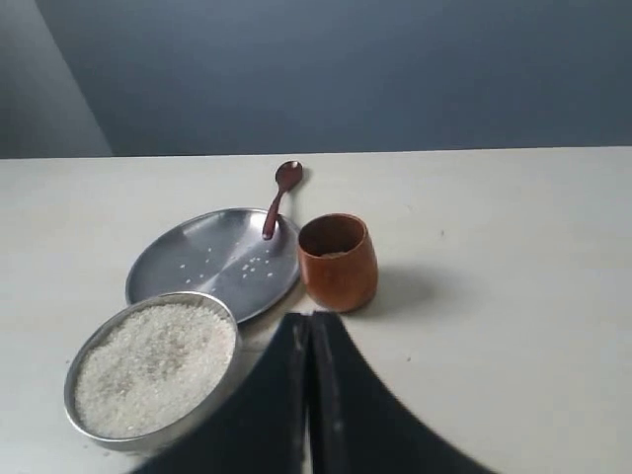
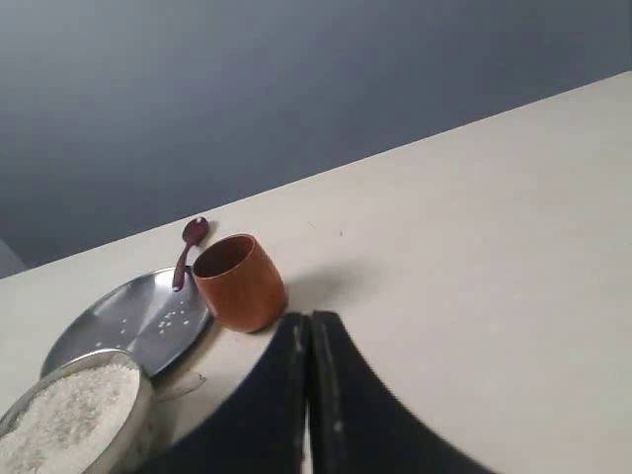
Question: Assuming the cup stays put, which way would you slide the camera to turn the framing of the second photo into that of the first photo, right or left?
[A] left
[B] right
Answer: A

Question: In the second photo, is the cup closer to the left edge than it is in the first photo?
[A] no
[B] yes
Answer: B

